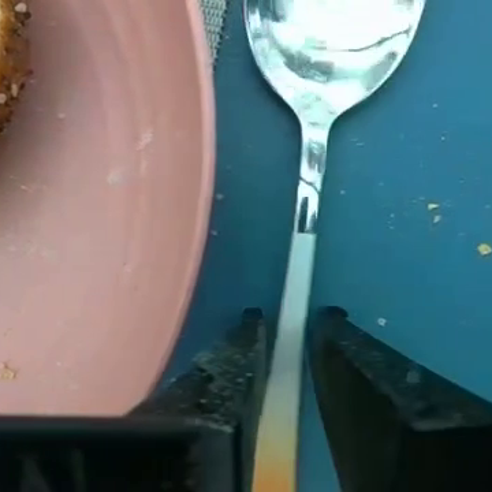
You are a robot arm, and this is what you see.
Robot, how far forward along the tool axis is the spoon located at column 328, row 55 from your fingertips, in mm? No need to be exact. 17 millimeters
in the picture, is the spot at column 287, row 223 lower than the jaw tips No
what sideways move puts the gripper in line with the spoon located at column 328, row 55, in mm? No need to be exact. Right: 10 millimeters
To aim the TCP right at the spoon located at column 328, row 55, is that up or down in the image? Up
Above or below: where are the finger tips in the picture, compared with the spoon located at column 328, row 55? Below
